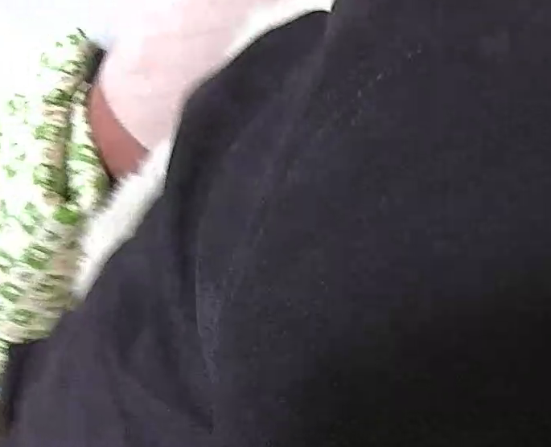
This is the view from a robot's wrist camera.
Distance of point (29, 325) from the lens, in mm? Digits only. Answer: 675
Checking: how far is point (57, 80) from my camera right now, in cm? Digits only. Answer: 66.0
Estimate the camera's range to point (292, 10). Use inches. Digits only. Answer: 10.8
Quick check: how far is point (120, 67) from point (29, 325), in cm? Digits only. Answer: 39.3
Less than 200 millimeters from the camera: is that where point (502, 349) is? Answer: Yes.
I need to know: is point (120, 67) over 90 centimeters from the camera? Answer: No.
